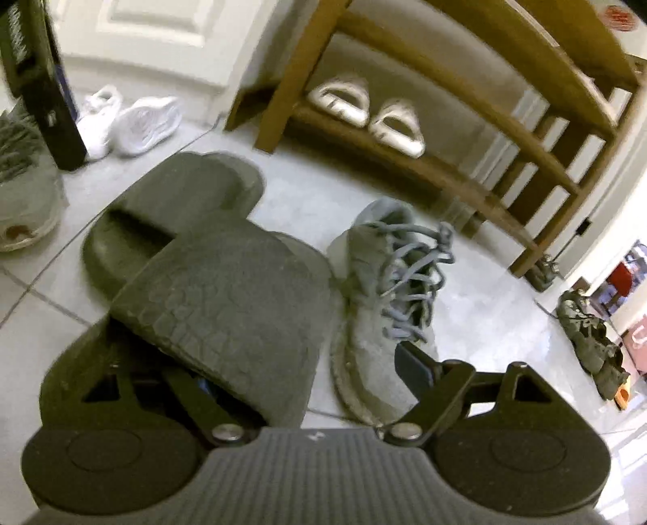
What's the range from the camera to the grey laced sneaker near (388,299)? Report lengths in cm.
Maybe 23.5 cm.
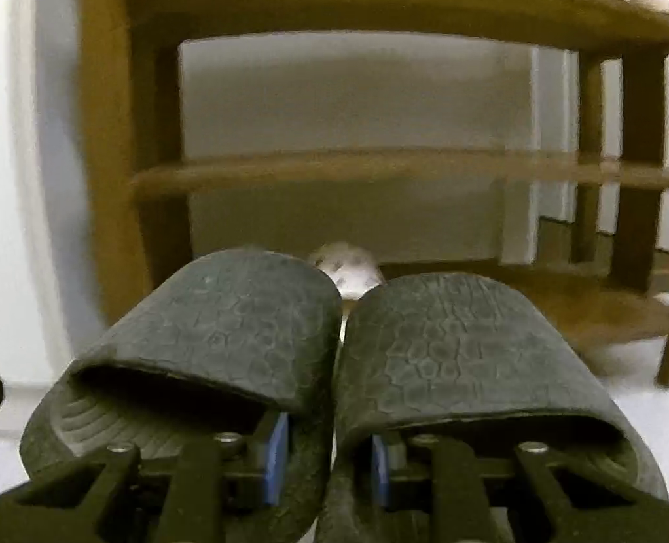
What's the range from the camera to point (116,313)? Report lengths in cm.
Maybe 41.5 cm.
